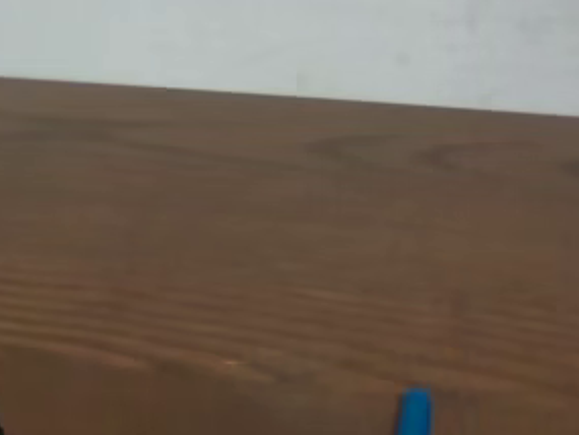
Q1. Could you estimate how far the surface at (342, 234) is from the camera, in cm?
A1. 43.8 centimetres

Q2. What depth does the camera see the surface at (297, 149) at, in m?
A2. 0.538 metres

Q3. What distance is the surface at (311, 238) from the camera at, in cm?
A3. 43.3 centimetres

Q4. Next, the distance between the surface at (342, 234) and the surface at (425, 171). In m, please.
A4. 0.110 metres

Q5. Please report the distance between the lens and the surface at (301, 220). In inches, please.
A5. 17.8 inches

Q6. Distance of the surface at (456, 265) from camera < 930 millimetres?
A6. yep

